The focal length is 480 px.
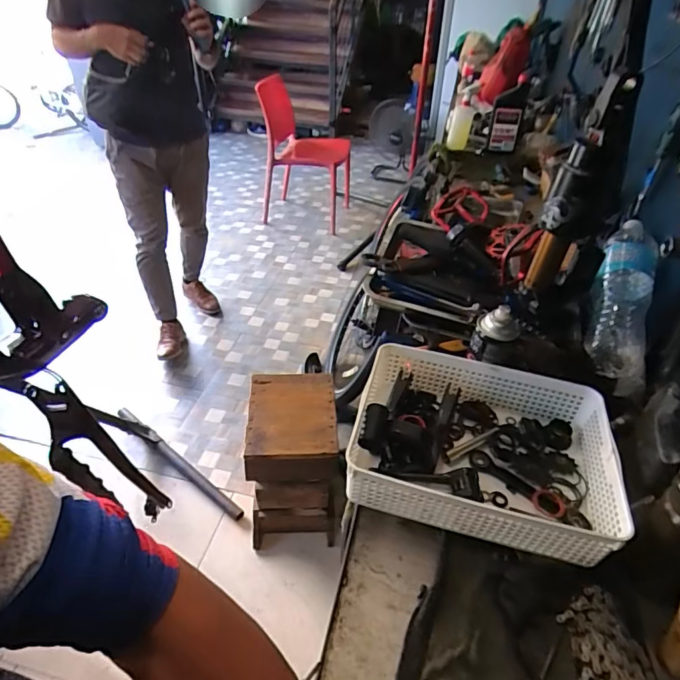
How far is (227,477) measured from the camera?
1.66 metres

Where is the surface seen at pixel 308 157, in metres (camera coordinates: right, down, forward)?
(-0.183, -1.060, 2.767)

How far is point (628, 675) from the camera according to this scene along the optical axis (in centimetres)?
49.1

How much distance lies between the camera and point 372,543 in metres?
0.60

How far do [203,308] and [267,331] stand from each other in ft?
1.14

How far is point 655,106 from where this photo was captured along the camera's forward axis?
82.2 cm

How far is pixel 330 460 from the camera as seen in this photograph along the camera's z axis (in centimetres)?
127.8

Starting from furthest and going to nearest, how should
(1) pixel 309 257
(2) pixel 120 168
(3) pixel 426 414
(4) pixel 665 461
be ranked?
(1) pixel 309 257
(2) pixel 120 168
(3) pixel 426 414
(4) pixel 665 461

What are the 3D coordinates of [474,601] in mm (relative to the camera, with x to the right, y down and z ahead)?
(153, 298, 543)

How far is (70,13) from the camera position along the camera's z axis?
59.39 inches

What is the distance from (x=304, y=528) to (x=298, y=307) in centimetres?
124.6

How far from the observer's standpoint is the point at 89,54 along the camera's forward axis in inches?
60.48

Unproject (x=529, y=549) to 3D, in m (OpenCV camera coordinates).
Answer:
(0.225, 0.248, 0.566)

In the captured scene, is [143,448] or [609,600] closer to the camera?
[609,600]

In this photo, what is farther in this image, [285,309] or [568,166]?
[285,309]

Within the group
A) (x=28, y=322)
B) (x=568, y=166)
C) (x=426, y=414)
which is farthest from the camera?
(x=28, y=322)

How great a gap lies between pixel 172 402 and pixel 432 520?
1553 mm

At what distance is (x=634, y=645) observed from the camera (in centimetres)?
51.3

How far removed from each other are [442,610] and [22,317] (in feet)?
2.98

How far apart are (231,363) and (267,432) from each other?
0.88 metres

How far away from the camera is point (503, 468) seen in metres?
0.66

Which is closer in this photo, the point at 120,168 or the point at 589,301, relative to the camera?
the point at 589,301

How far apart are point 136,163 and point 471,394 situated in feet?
5.14
